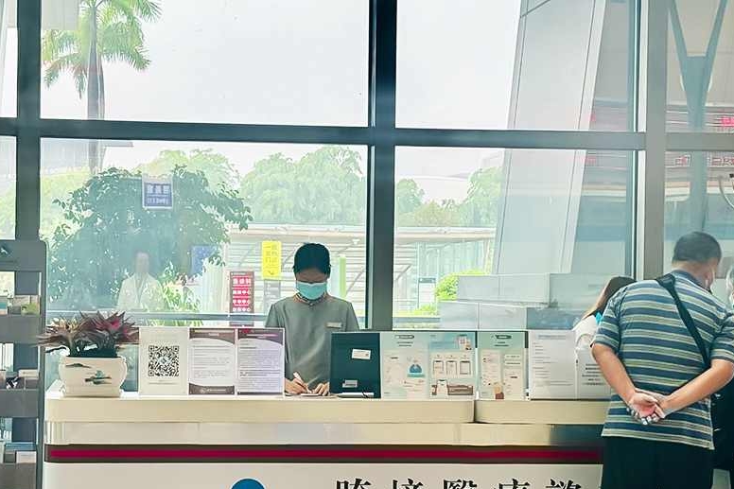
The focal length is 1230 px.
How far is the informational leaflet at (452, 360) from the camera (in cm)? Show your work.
Edge pixels: (451, 331), (451, 397)
Real size ≈ 29.1 cm
Size in the image = 397 - 331 = 66 px
Distance from the camera = focal length · real size / size in the image = 1230 · 29.1 / 66 = 542.3 cm
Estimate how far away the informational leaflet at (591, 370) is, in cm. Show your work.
Edge pixels: (589, 347), (592, 400)
Real size ≈ 23.5 cm
Size in the image = √((592 - 589)² + (400 - 347)²) = 53 px
Distance from the camera = focal length · real size / size in the image = 1230 · 23.5 / 53 = 545.4 cm
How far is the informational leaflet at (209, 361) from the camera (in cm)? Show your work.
Edge pixels: (212, 327), (212, 394)
Real size ≈ 28.9 cm
Size in the image = 394 - 327 = 67 px
Distance from the camera = focal length · real size / size in the image = 1230 · 28.9 / 67 = 530.6 cm
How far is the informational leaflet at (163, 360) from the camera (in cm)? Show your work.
Edge pixels: (163, 326), (163, 396)
Real size ≈ 29.9 cm
Size in the image = 396 - 326 = 70 px
Distance from the camera = focal length · real size / size in the image = 1230 · 29.9 / 70 = 525.4 cm
